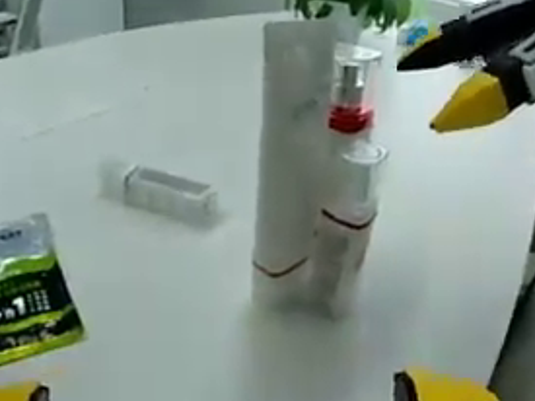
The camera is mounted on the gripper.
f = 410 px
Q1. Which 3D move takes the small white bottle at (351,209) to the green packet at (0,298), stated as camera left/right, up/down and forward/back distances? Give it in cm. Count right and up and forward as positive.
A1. [-23.7, -7.0, 5.0]

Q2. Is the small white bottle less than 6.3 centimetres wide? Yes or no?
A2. yes

